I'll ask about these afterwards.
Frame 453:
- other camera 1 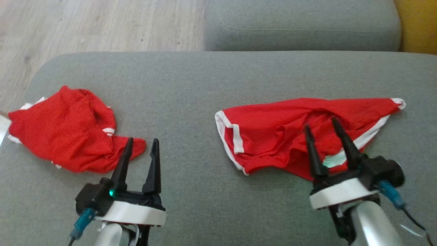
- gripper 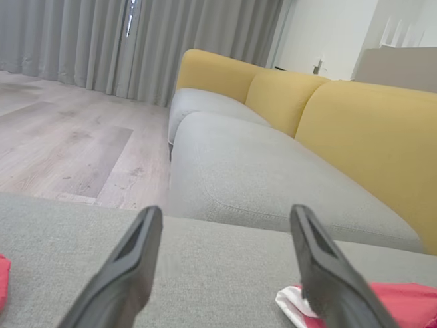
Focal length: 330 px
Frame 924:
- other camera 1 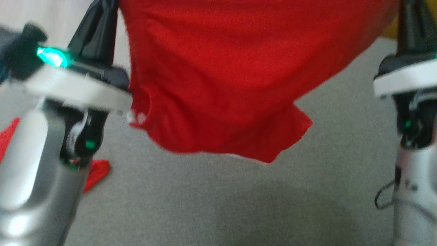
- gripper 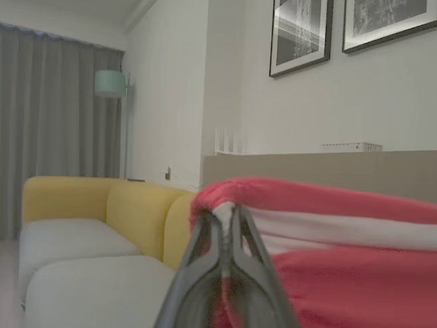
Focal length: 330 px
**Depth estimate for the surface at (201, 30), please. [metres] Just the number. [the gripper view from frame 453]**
3.49

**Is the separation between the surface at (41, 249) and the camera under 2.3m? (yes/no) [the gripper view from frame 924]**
yes

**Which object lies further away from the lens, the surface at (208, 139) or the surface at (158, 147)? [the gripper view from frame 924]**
surface at (158, 147)

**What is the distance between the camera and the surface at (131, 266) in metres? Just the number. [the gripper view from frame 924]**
1.37

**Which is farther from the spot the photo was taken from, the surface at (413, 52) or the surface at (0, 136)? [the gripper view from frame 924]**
surface at (0, 136)

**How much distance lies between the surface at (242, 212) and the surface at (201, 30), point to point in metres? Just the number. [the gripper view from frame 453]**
3.22

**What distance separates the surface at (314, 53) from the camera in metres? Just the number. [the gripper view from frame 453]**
2.48

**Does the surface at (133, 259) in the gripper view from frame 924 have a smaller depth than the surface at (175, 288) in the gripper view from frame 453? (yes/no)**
no

